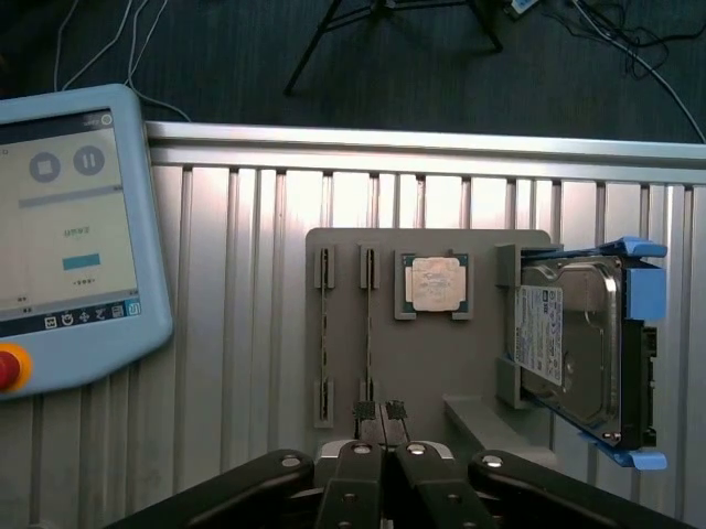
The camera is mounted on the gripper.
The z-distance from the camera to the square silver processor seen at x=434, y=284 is 35.1 cm.
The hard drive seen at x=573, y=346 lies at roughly 25.6 cm from the camera.
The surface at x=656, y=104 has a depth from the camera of 123.2 cm.
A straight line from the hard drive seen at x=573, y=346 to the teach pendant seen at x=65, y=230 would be 37.1 cm long.
